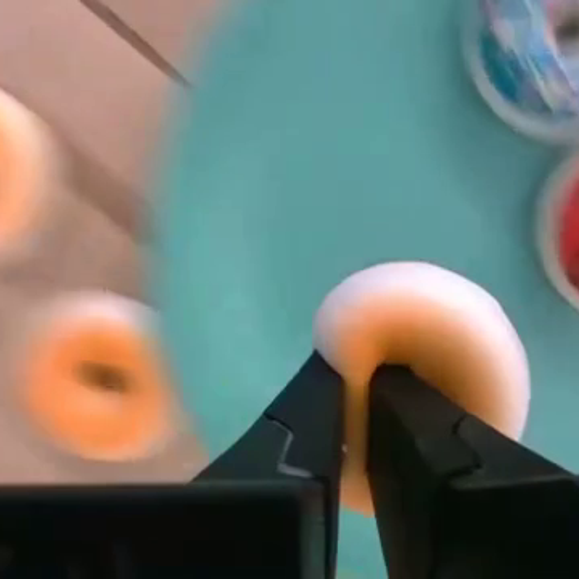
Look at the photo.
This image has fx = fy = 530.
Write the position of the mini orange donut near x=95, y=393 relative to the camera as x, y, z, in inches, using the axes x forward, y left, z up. (6.5, 2.6, -1.3)
